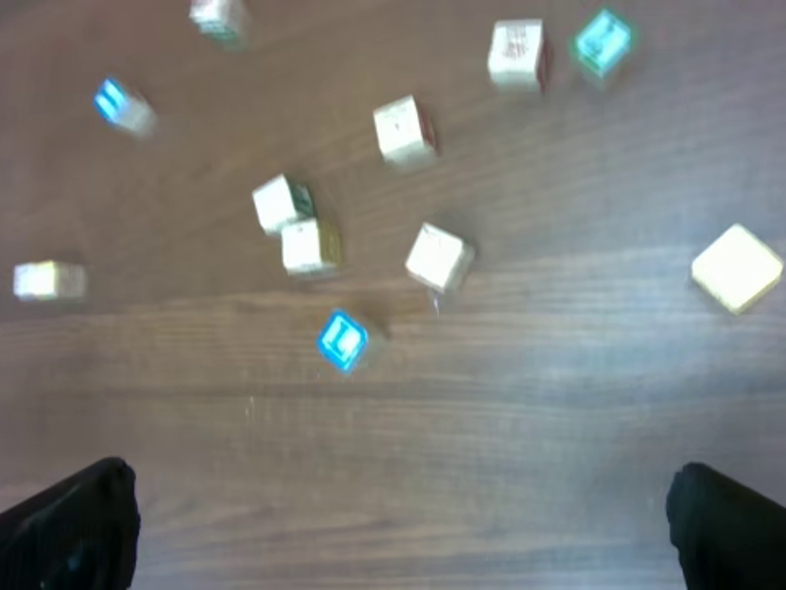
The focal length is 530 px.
Prompt: Is the white cube at pixel (739, 267) positioned to the left or right of the gripper in this frame?
Response: right

Prompt: What's the approach distance from the fingertips to the white cube at pixel (739, 267) (cm)?
Response: 16.9 cm

